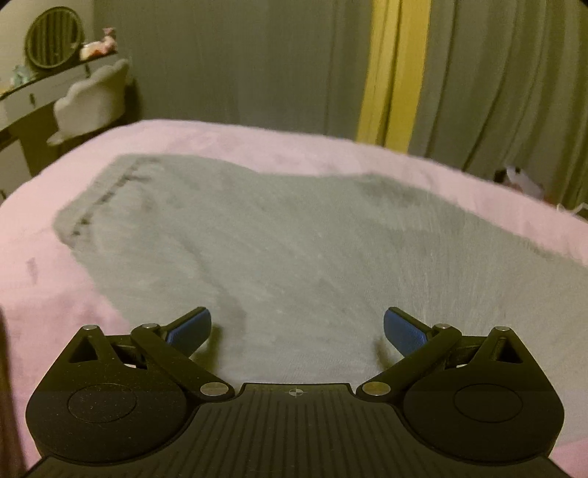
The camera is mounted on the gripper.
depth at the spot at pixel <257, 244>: 25.5 cm
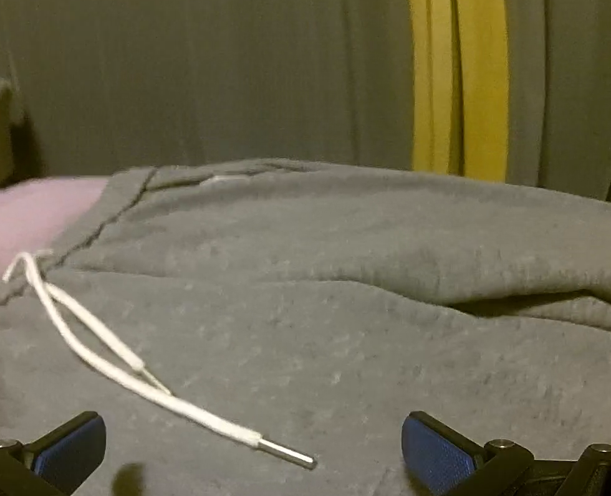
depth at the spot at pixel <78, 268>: 27.3 cm
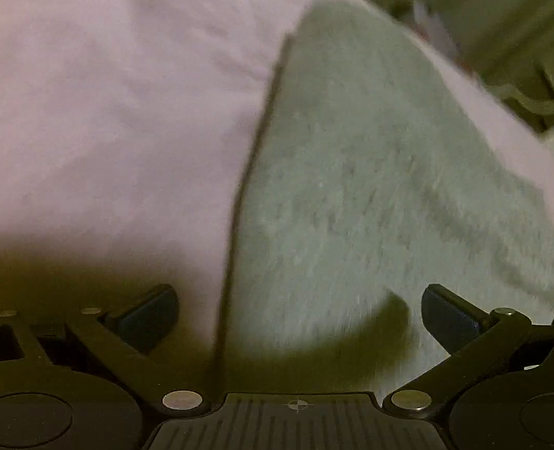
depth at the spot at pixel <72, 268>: 12.5 cm
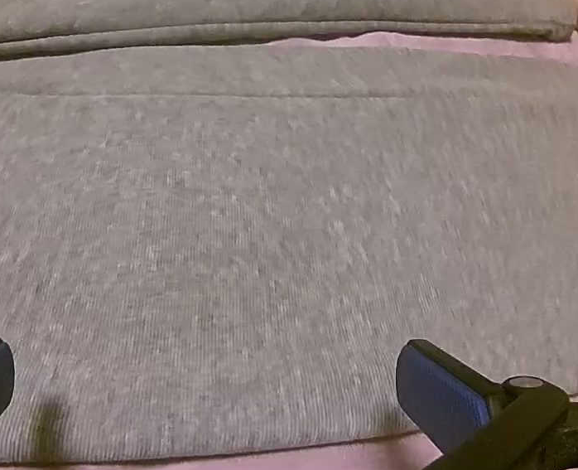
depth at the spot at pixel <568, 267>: 28.5 cm
